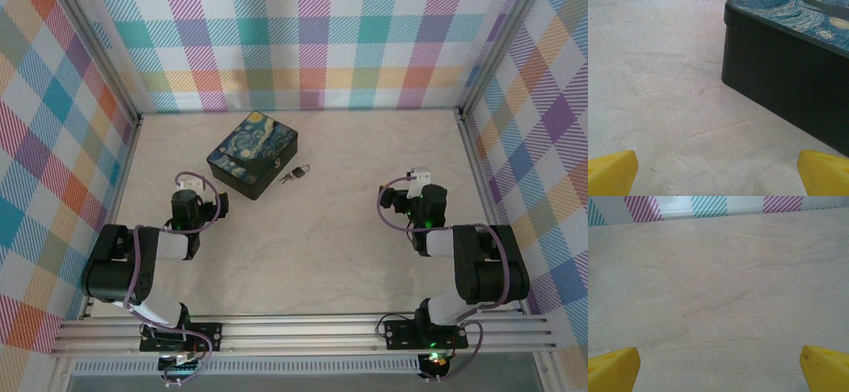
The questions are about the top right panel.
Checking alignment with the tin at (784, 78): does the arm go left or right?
Hmm, right.
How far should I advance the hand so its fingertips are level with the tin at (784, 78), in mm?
The tin at (784, 78) is 55 millimeters ahead.
